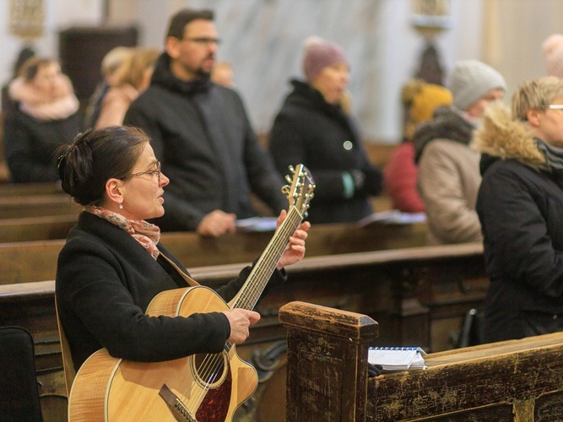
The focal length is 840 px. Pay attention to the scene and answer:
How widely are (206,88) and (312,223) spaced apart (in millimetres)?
1117

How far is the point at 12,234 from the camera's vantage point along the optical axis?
4126 mm

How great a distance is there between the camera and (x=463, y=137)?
13.1 ft

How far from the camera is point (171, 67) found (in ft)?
13.3

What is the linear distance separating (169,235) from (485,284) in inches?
60.8

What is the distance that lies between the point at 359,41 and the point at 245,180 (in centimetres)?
701

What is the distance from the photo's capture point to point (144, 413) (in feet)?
6.66

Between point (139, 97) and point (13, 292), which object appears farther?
point (139, 97)

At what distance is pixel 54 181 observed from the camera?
5.99m

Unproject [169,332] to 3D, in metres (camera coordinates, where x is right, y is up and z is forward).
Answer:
(-0.27, -0.29, 2.03)

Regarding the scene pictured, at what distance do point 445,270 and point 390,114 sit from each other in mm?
7424

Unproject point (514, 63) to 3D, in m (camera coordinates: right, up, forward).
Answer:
(3.00, 1.90, 10.85)

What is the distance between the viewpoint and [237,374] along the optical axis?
7.63 feet

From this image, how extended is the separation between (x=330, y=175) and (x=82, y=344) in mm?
2542

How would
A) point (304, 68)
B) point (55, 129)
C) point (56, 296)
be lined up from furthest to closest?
1. point (55, 129)
2. point (304, 68)
3. point (56, 296)

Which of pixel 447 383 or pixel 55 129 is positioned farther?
pixel 55 129

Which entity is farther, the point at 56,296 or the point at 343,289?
the point at 343,289

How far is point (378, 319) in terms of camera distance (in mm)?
3734

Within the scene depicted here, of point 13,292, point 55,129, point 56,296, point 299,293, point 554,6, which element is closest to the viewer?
point 56,296

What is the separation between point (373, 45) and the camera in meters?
10.9

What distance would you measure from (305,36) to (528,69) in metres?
2.86

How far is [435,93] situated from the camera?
16.6ft

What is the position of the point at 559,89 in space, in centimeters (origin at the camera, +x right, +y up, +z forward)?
(101, 44, 306)
